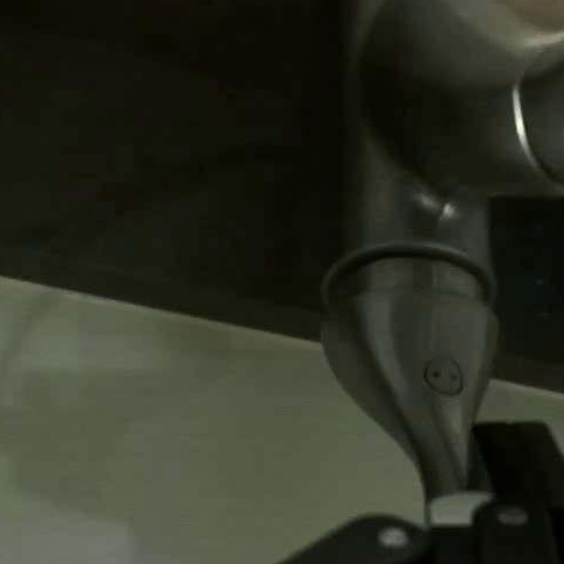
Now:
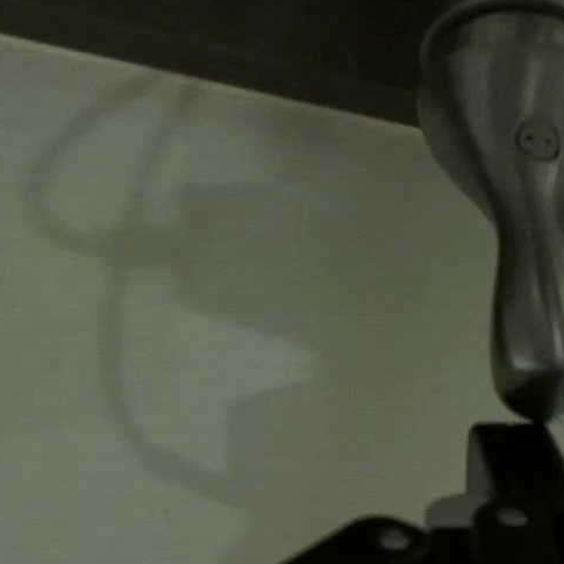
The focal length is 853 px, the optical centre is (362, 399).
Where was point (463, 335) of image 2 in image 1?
hidden
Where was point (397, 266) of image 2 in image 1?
[293, 474]
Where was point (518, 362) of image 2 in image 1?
out of view
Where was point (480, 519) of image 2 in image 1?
on the gripper
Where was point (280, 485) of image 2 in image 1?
out of view
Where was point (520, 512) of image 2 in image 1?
on the gripper
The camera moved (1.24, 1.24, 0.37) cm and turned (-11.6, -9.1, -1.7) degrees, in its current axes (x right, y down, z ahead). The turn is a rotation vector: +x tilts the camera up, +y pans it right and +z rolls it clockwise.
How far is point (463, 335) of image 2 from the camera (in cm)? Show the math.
Match in image 1: hidden, so can't triangulate
Depth by eye ≈ 31.7 cm
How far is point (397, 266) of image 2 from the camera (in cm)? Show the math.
Match in image 1: (293, 474)
Lens distortion: small
Corrected for the turn = (293, 474) rotated by (11.6, 9.1, 1.7) degrees = (430, 300)
Parallax in y = 300 − 266 = 34 px
Pixels from centre = 300 − 399 = -99 px
Depth = (focal length × move down − pixels from centre × move ahead) / parallax = (853 × 1.24 − (-99) × 0.37) / 34 = (1057.72 − (-36.63)) / 34 = 1094.35 / 34 = 32.2 cm
